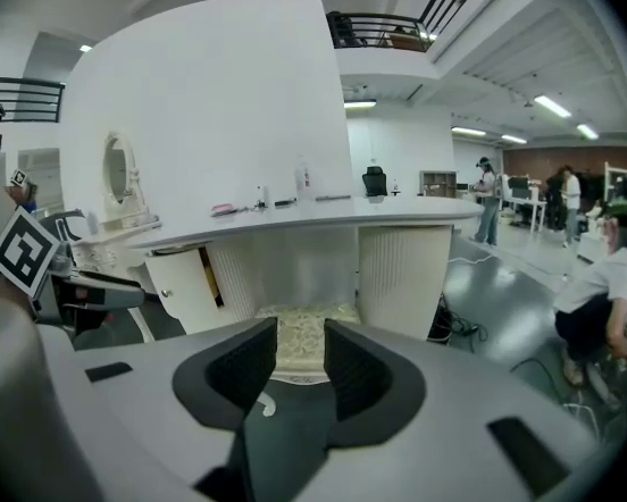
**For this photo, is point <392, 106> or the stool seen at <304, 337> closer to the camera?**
The stool seen at <304, 337> sits closer.

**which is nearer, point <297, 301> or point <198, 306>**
Point <198, 306> is nearer the lens.

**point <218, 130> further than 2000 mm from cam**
nope

